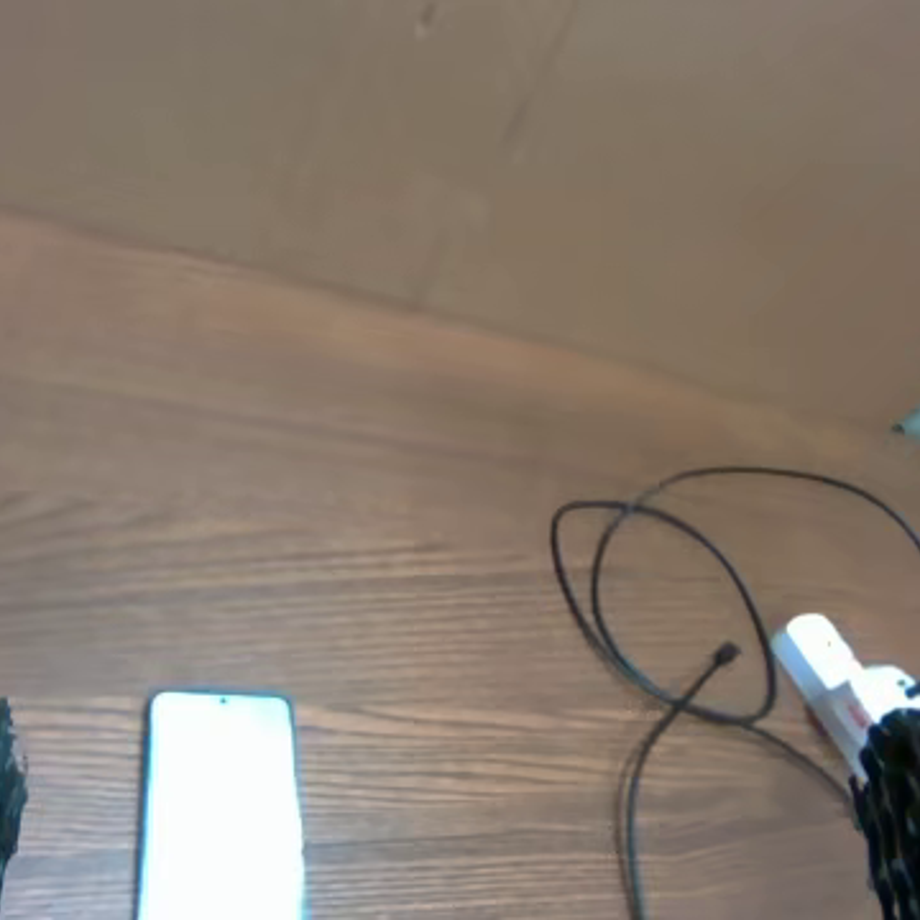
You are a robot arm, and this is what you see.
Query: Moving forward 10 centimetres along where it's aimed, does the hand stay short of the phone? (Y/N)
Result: Y
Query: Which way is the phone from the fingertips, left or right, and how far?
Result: 9.1 centimetres to the left
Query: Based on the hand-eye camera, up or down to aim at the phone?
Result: Down
